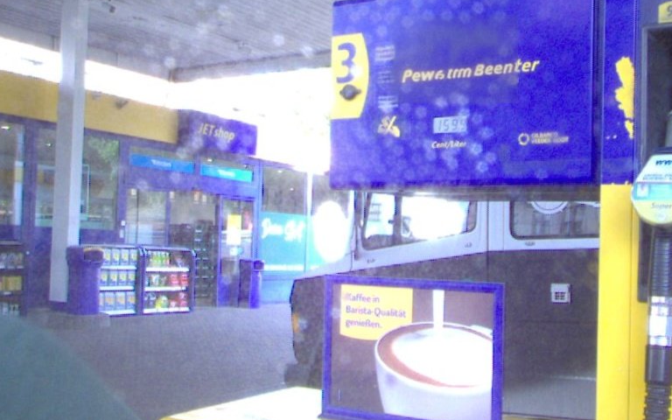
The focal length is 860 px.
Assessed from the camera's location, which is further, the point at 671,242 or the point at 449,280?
the point at 449,280

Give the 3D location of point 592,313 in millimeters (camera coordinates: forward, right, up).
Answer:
(5242, 1603, -606)

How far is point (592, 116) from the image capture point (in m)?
1.45

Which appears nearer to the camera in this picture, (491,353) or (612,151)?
(612,151)

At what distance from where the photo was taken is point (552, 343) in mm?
5375

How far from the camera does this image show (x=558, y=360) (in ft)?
17.5

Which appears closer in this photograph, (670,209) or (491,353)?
(670,209)

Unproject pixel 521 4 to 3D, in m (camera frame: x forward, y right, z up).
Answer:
(1.30, 0.29, 0.30)

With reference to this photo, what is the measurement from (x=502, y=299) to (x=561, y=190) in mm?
4227

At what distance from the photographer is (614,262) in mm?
1547

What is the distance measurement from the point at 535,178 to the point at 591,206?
10cm

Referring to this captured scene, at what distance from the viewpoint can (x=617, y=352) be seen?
17.0ft

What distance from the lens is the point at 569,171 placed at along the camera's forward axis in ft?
4.12

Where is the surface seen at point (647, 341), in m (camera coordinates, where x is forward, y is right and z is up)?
(5.05, 1.86, -0.74)

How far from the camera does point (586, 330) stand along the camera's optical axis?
5263 mm

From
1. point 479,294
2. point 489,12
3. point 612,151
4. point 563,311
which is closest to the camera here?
point 612,151

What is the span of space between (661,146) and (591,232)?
182 millimetres

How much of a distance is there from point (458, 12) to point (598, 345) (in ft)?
13.3

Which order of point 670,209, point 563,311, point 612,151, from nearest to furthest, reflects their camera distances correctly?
point 670,209, point 612,151, point 563,311

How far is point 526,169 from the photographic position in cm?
125

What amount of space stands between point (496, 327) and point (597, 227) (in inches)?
175

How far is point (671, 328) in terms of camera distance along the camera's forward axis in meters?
5.00

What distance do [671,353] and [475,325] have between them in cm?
121
